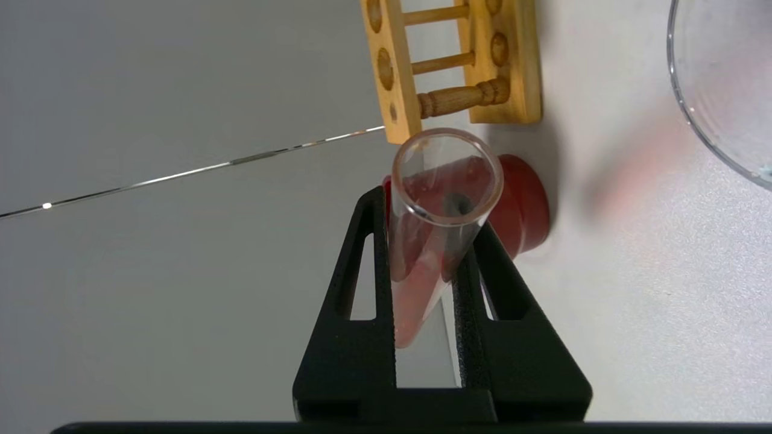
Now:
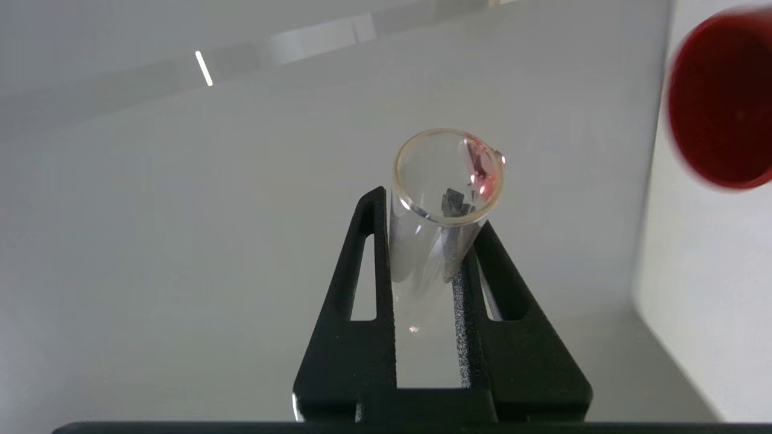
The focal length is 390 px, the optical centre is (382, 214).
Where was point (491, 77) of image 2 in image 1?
[290, 213]
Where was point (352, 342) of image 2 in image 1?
on the gripper
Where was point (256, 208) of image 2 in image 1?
[51, 362]
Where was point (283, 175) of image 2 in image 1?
[87, 321]
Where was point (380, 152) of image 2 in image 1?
[194, 286]
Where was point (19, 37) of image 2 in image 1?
out of view
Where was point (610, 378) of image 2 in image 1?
out of view
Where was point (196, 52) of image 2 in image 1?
out of view
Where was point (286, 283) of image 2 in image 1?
out of view
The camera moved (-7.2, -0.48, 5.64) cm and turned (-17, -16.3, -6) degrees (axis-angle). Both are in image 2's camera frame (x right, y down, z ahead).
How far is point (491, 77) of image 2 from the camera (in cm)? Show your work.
Match in image 1: (290, 213)
Lens distortion: small
Corrected for the turn = (290, 213) rotated by (17, 16.3, 6) degrees = (408, 91)
Parallax in x = 408 - 491 = -83 px
Pixels from centre = 408 - 382 = 26 px
Depth = (focal length * move right - pixels from centre * move ahead) / parallax = (390 * (-7.2) - 26 * 5.64) / (-83) = (-2808 - 146.64) / (-83) = -2954.64 / (-83) = 35.6 cm
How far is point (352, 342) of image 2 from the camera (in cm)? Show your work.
Match in image 1: it moves with the camera, so can't triangulate
Depth by eye ~ 7.8 cm
